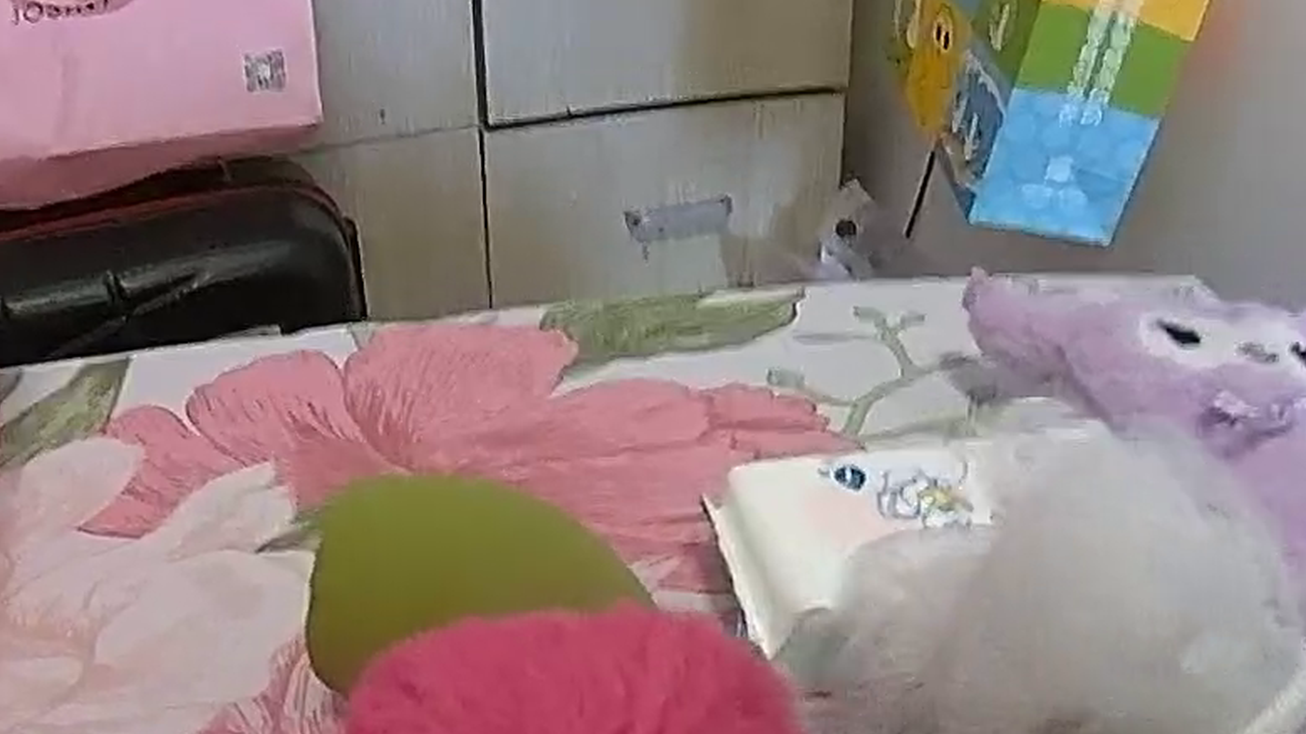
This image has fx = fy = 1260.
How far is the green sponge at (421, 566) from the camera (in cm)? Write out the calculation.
Real span ≈ 4.1 cm
Opposite edges: (309, 600), (580, 520)
Span in pixels = sqrt((580 - 309)^2 + (600 - 520)^2) = 283 px
Distance = focal length * real span / span in pixels = 1260 * 4.1 / 283 = 18.3 cm
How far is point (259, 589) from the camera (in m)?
0.229
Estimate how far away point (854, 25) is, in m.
1.034
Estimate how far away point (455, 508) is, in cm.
18.3
